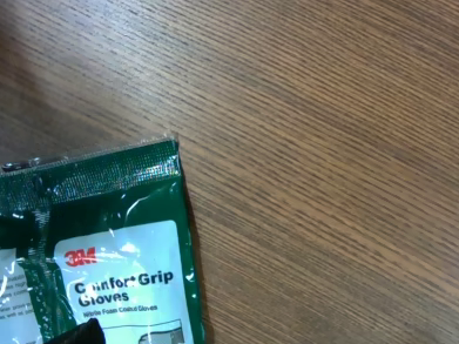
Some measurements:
**Give the horizontal offset in the image from the fingertips to the packet at <60, 240>. A rough figure will do.**
left: 11 cm

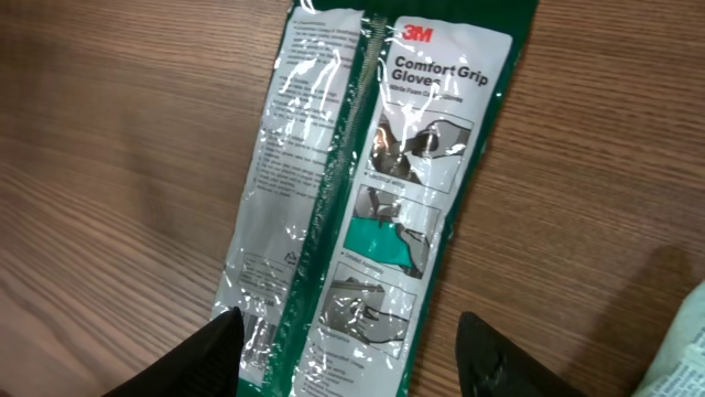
**Give the horizontal offset in the image from the fingertips to the barcode at <260, 331>. A rough figure will do.**
left: 6 cm

